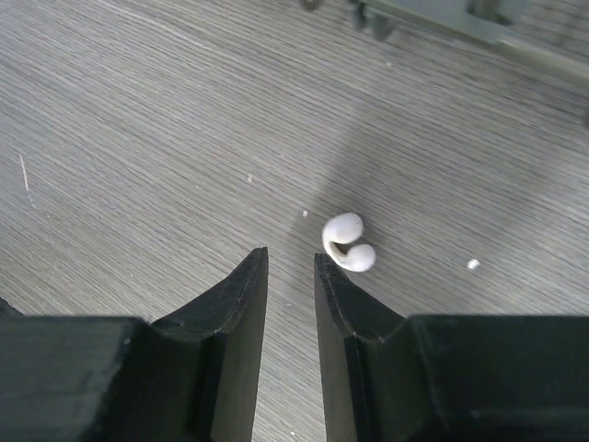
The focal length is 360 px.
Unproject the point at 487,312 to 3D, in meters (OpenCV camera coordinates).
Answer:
(0.085, 0.041, 0.158)

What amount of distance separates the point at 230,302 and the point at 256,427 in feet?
0.498

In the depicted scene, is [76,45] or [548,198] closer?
[548,198]

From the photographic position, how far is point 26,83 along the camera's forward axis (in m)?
0.228

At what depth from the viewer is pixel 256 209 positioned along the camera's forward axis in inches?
7.39

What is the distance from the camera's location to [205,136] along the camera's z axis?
7.54 inches

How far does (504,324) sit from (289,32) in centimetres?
16.9

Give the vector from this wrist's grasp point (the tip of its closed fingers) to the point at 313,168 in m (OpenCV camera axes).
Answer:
(0.011, -0.043, 0.026)

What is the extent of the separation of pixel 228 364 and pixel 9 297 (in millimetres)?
279

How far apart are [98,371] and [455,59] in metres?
0.165

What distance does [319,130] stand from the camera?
17.1 cm

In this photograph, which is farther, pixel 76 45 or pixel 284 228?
pixel 76 45

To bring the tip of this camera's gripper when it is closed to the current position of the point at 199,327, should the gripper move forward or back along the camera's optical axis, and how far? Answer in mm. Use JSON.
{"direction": "back", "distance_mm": 76}

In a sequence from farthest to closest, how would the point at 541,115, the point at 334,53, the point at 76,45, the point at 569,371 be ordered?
the point at 76,45 → the point at 334,53 → the point at 541,115 → the point at 569,371

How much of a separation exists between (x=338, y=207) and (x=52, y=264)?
0.202 m

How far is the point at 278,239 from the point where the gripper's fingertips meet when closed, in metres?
0.038

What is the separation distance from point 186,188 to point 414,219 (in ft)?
0.399

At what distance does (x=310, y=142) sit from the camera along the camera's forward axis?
0.570ft

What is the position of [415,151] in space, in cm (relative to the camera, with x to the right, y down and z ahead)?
(5.3, -3.1, 15.9)

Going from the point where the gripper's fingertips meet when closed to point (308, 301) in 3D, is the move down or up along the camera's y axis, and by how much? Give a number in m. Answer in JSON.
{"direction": "down", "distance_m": 0.024}

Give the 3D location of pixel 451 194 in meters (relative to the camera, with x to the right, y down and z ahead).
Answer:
(0.068, -0.011, 0.157)

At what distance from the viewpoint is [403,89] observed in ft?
0.515

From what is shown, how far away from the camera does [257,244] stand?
191 mm

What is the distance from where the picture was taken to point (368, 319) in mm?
80

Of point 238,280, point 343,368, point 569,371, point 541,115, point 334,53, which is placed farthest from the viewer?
point 334,53

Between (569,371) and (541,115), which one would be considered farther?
(541,115)

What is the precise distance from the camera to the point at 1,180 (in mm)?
248
